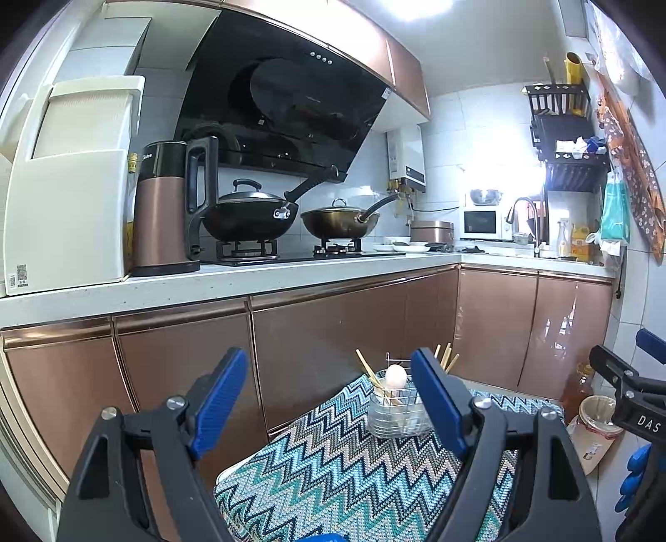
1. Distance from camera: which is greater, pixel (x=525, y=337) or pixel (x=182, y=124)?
pixel (x=525, y=337)
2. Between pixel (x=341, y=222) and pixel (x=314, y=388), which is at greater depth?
pixel (x=341, y=222)
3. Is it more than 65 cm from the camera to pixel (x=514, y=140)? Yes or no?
yes
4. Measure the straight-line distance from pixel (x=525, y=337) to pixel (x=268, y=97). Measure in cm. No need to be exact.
152 cm
